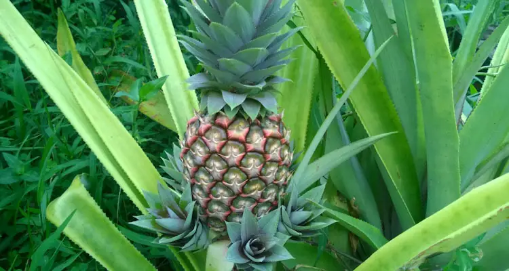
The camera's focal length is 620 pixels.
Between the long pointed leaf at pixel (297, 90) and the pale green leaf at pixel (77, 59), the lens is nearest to the long pointed leaf.
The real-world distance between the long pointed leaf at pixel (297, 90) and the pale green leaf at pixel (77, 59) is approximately 295 mm.
